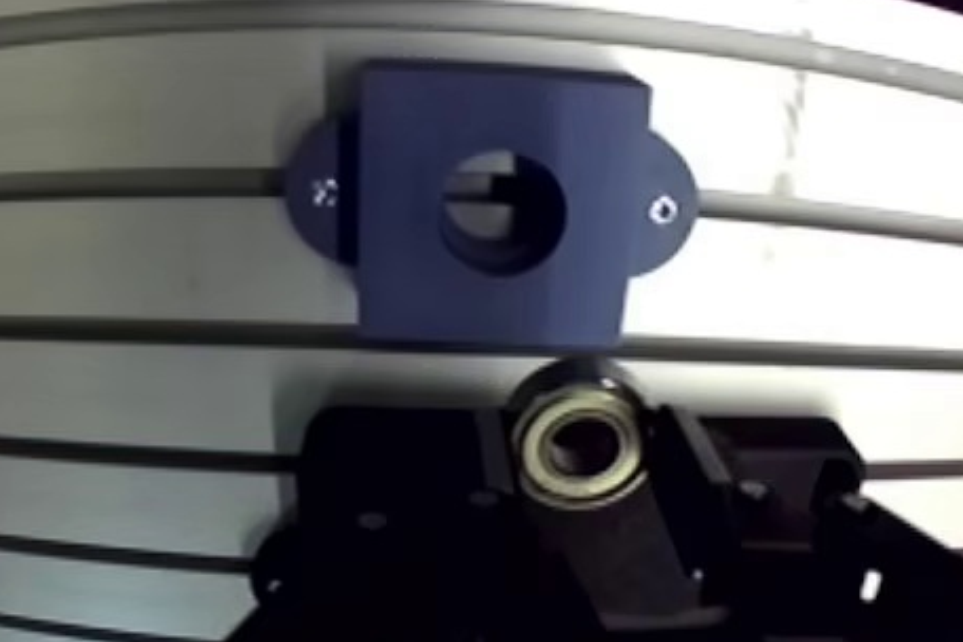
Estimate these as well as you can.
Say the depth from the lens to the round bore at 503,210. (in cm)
23.7 cm
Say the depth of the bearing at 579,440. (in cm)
17.9 cm
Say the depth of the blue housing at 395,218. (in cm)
21.2 cm
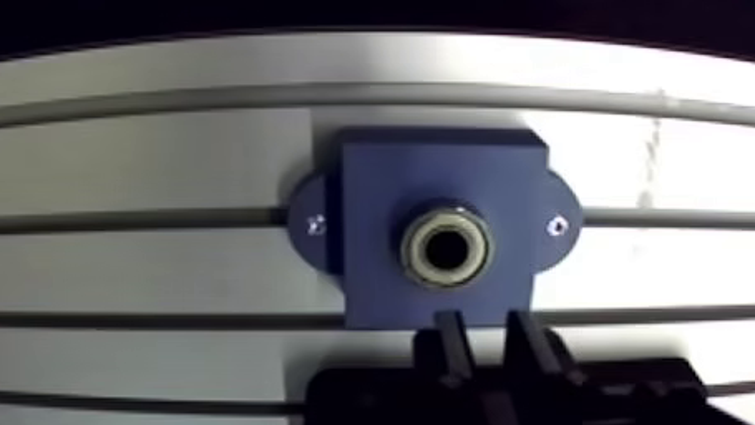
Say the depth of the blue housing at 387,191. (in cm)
22.8 cm
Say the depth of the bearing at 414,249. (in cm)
22.7 cm
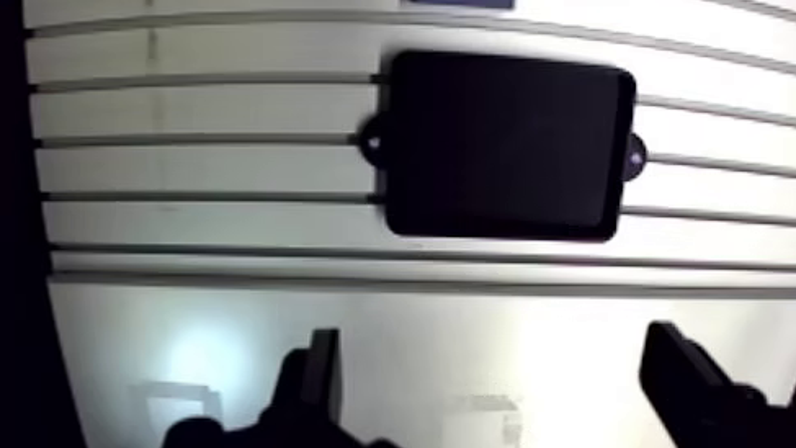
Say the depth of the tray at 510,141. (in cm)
49.5 cm
